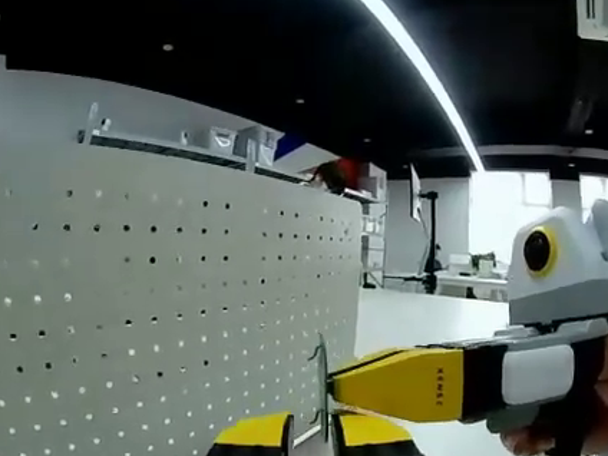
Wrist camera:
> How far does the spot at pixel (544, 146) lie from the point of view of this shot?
roughly 148.7 inches
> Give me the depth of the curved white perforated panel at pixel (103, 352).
roughly 7.5 inches
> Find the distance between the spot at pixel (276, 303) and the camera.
roughly 13.7 inches
